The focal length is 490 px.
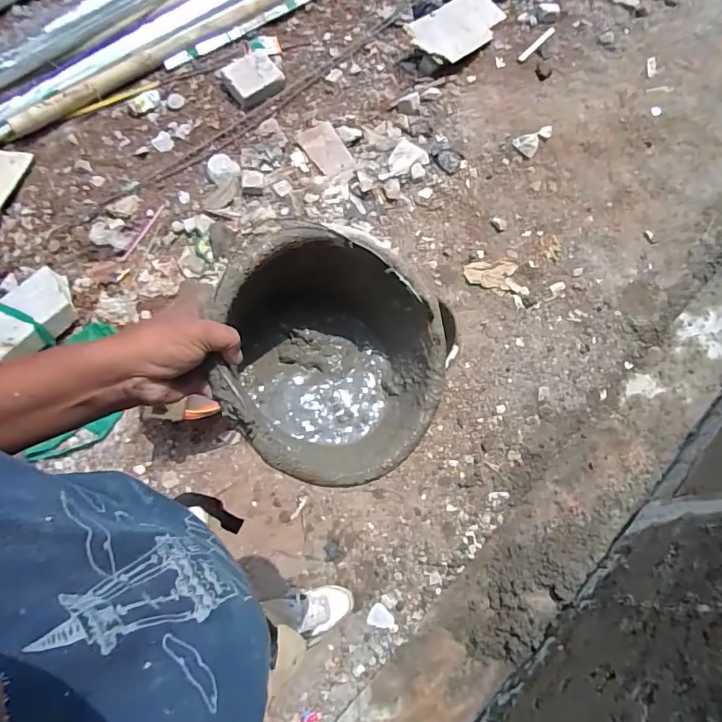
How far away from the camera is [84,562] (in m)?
0.30

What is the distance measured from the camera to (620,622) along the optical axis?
984mm

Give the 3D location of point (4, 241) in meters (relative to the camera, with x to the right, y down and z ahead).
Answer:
(-1.275, -0.426, 1.818)

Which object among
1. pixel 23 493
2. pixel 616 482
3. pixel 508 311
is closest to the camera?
pixel 23 493

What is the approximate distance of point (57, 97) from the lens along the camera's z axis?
6.598 ft

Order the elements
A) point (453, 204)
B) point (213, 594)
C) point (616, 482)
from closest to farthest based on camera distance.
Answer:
point (213, 594) < point (616, 482) < point (453, 204)

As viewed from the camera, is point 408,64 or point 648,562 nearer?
point 648,562

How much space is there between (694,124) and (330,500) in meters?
2.02

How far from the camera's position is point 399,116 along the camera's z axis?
2023 mm

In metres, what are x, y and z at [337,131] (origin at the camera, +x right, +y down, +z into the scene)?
(-0.089, -0.887, 1.942)

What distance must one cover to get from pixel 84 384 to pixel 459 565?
125.0 centimetres

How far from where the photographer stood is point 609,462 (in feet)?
4.81

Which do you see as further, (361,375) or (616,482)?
(616,482)

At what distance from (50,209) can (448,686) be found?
2.06 meters

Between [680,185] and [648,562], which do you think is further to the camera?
[680,185]

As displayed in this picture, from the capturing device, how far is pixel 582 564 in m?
1.33

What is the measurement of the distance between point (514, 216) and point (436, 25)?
944 millimetres

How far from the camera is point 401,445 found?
1.759 ft

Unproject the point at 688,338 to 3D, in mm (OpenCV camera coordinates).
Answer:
(1109, -76, 1642)

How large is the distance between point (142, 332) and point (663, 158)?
2.16 m

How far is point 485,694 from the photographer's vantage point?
123.5 centimetres

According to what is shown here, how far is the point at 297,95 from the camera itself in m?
2.10

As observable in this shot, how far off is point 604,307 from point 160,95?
1.93 metres
